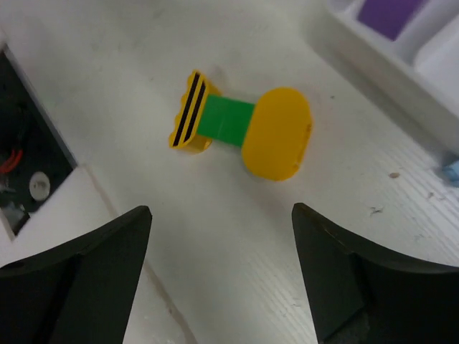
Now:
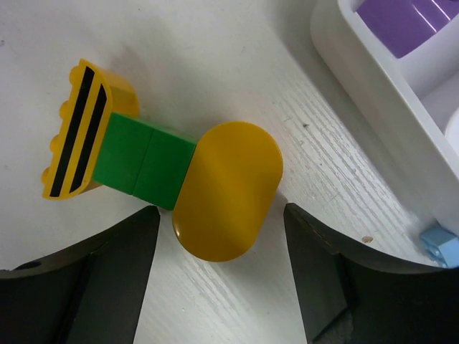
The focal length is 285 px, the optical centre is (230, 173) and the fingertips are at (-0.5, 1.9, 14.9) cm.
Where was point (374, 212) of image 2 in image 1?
[396, 153]
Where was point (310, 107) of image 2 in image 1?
[334, 84]
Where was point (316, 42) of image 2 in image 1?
[330, 41]
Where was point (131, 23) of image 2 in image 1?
[219, 54]
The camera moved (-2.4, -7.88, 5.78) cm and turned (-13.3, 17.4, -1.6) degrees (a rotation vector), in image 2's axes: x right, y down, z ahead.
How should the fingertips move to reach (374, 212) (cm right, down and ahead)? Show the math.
Match in image 1: (396, 153)
Lens distortion: small
Without the rotation = (396, 153) rotated by (13.3, -17.4, 1.6) degrees = (300, 93)
Shift in y = 93 − 212 = -119 px
Pixels from centre = 93 − 173 = -80 px
Depth = (focal length × move down − pixels from centre × move ahead) / shift = (285 × (-7.88) − (-80) × 5.78) / (-119) = (-2245.8 − (-462.4)) / (-119) = -1783.4 / (-119) = 15.0 cm
Right of the camera = (x − centre x) × depth / focal length = (374 − 230) × 15.0 / 285 = 7.6 cm
Down from the camera = (y − centre y) × depth / focal length = (212 − 173) × 15.0 / 285 = 2.1 cm
Offset = (right, down, depth) − fingertips = (7.6, 2.1, 15.0) − (-0.5, 1.9, 14.9) = (8.1, 0.2, 0.1) cm
Between the fingers? no
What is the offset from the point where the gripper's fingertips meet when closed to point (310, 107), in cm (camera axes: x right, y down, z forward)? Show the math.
Match in image 1: (334, 84)
Lens distortion: small
Without the rotation = (334, 84) rotated by (13.3, -17.4, 1.6) degrees = (252, 15)
Shift in y = 15 − 107 = -92 px
Pixels from centre = 15 − 173 = -158 px
Depth = (focal length × move down − pixels from centre × move ahead) / shift = (285 × (-7.88) − (-158) × 5.78) / (-92) = (-2245.8 − (-913.24)) / (-92) = -1332.56 / (-92) = 14.5 cm
Right of the camera = (x − centre x) × depth / focal length = (310 − 230) × 14.5 / 285 = 4.1 cm
Down from the camera = (y − centre y) × depth / focal length = (107 − 173) × 14.5 / 285 = -3.4 cm
Offset = (right, down, depth) − fingertips = (4.1, -3.4, 14.5) − (-0.5, 1.9, 14.9) = (4.6, -5.3, -0.4) cm
Between the fingers? no
